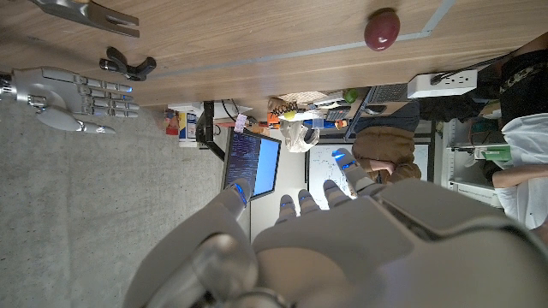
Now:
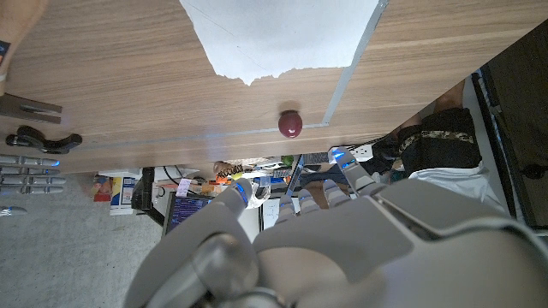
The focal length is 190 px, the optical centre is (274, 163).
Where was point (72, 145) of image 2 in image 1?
[148, 69]
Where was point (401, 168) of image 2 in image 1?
[493, 114]
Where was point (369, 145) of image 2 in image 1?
[473, 71]
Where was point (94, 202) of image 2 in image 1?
[166, 135]
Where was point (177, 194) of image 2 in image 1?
[235, 129]
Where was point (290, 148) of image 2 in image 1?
[361, 76]
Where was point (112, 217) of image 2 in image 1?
[181, 149]
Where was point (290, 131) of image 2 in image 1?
[381, 40]
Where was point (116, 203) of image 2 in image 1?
[184, 136]
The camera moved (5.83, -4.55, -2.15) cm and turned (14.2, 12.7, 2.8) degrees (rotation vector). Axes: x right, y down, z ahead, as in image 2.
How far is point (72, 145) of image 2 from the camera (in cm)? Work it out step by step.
Same point in image 1: (148, 69)
Lens distortion: small, but non-square pixels can throw off triangulation
Estimated depth ≈ 45.1 cm
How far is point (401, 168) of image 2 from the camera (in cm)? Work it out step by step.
Same point in image 1: (493, 114)
Lens distortion: small
Corrected for the turn = (493, 114) rotated by (-14.2, -12.7, -2.8) degrees = (408, 159)
Shift in y = 159 − 168 = -9 px, too small to triangulate
Estimated depth ≈ 184.5 cm
